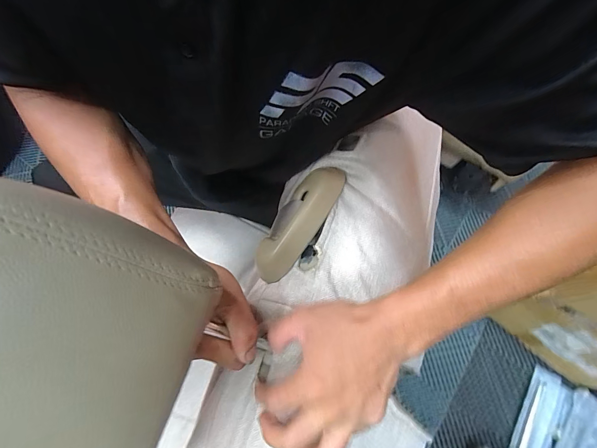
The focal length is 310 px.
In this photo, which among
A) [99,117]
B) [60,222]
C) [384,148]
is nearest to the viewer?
[60,222]

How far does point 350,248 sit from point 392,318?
4.26 inches

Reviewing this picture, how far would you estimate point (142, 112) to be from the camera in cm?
27.8

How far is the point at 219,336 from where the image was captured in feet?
0.915

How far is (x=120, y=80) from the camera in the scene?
24.8 centimetres

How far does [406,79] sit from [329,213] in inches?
6.84

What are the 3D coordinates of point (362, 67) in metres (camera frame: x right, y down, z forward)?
(0.045, -0.112, 0.221)

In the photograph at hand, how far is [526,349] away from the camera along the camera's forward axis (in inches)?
35.82

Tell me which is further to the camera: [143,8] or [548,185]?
[548,185]

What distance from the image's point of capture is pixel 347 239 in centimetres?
35.0

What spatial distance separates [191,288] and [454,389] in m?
0.940

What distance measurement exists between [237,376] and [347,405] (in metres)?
0.130

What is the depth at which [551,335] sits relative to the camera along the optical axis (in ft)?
2.566

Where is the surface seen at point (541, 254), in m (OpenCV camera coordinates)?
(0.175, 0.022, 0.224)

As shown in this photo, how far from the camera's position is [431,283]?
0.251 m

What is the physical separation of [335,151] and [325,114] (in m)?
0.115

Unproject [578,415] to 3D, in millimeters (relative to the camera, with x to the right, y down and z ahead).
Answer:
(745, 508, 825)

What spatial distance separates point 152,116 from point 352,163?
223mm

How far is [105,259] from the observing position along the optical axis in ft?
0.574

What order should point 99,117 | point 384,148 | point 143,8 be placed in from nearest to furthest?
point 143,8 → point 99,117 → point 384,148

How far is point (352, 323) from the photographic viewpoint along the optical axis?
10.29 inches

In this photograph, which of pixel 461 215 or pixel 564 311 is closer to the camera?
pixel 564 311

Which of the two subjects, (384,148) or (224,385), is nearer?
(224,385)
